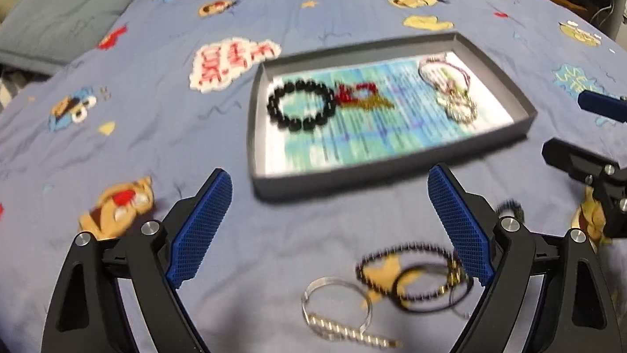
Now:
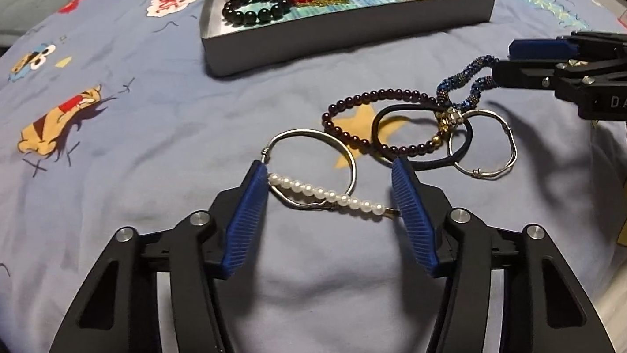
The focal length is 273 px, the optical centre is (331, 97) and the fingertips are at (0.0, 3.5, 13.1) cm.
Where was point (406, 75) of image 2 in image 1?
[434, 224]
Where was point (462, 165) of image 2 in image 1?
[458, 308]
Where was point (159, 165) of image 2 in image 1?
[225, 299]
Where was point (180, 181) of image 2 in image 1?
[245, 319]
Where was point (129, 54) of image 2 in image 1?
[176, 139]
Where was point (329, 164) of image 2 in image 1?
[355, 305]
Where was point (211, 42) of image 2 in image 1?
[262, 180]
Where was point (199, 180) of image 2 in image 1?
[260, 319]
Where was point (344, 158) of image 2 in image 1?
[367, 303]
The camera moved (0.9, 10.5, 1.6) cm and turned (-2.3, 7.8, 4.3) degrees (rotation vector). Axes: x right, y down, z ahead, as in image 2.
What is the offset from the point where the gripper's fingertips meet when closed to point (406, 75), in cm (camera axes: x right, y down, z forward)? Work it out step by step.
Match in image 1: (434, 224)
Lens distortion: too large to triangulate
Depth ≈ 19.0 cm
Right of the camera ≈ 5.4 cm
Down from the camera ≈ -1.6 cm
From the fingertips = (right, down, depth) - fingertips = (5.4, -1.6, 19.0) - (0.0, 3.5, 13.1) = (5.4, -5.1, 5.9) cm
Between the fingers? no
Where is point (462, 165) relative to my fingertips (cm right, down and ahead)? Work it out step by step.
Match in image 1: (458, 308)
Lens distortion: too large to triangulate
Depth ≈ 13.7 cm
Right of the camera ≈ 7.4 cm
Down from the camera ≈ 3.8 cm
From the fingertips = (right, down, depth) - fingertips = (7.4, 3.8, 13.7) - (0.0, 3.5, 13.1) = (7.4, 0.3, 0.6) cm
Between the fingers? no
